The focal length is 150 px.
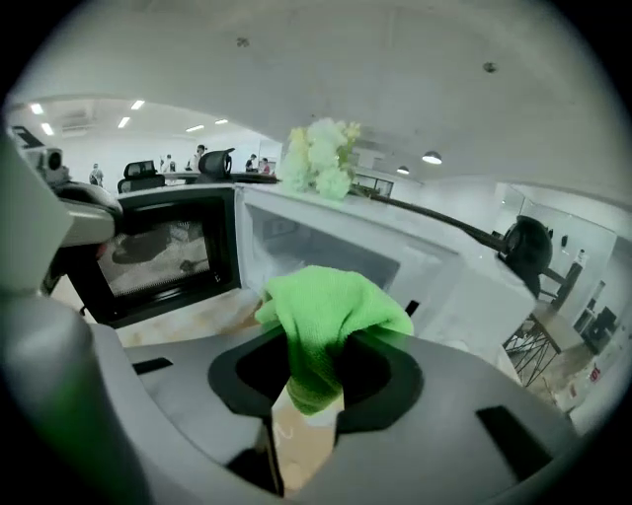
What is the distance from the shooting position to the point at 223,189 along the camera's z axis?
24.1 cm

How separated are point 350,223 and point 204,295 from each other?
346mm

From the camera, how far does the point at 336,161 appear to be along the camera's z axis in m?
0.184

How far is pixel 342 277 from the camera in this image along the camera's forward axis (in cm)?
9.9

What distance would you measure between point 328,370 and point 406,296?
11.7 cm

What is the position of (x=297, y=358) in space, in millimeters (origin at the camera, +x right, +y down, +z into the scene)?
(-14, 75, 88)

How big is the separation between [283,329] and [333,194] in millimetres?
176

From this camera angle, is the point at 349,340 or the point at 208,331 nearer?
the point at 349,340

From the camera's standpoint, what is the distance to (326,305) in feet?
0.301

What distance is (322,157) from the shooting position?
0.196 metres

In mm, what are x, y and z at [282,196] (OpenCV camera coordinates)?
(-52, -77, 213)

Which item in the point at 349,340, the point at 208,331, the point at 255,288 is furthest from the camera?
the point at 255,288

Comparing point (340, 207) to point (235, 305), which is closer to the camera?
point (340, 207)

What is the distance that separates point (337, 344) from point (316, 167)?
0.717ft

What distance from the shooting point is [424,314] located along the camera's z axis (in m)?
0.140

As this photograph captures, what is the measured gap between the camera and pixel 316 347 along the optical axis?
85mm

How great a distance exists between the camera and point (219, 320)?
0.268 meters
